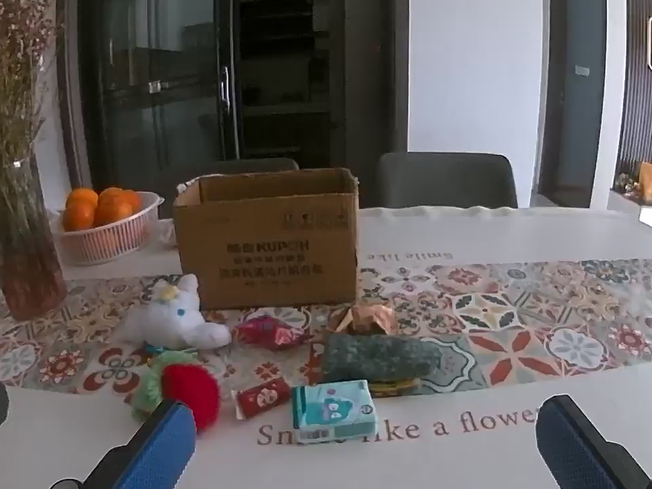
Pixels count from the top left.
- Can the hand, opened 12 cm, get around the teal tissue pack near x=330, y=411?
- Yes
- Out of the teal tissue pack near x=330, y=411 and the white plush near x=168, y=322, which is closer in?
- The teal tissue pack
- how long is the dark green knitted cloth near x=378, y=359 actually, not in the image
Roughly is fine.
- Around 12 cm
